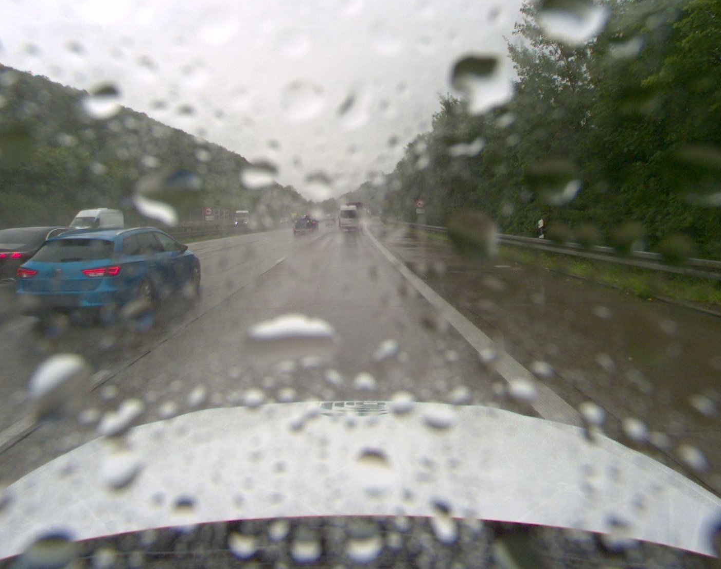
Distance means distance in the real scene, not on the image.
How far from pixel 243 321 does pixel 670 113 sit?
14.7m

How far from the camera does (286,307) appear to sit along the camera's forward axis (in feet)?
27.5

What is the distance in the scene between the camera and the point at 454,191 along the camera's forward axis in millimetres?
43625

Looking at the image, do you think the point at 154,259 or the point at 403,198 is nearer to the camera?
the point at 154,259

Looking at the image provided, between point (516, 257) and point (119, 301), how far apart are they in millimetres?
12076

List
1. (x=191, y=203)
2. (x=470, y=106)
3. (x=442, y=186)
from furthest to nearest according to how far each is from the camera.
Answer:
(x=442, y=186) → (x=191, y=203) → (x=470, y=106)

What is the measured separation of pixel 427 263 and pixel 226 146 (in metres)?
20.7

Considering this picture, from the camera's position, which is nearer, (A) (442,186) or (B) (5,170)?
(A) (442,186)

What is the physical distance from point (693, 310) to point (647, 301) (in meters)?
1.01

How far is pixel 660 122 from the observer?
1549 cm

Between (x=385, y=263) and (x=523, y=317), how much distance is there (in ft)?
124

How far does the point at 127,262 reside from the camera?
7182 millimetres

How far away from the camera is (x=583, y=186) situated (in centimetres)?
2054

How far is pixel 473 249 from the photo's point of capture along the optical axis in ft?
68.0

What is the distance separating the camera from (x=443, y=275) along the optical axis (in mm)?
44177

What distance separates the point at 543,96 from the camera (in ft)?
63.0

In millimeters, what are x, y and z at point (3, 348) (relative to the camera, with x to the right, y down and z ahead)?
(-4092, 703, 5676)

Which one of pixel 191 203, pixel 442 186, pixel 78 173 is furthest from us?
pixel 78 173

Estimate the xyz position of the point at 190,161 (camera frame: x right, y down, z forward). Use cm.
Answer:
(-1517, -1076, 4252)

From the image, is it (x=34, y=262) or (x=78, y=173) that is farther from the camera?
(x=78, y=173)

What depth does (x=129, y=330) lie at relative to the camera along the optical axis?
664cm

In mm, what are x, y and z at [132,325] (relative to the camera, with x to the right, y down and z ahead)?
(-3163, 528, 6891)

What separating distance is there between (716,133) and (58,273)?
1487 cm
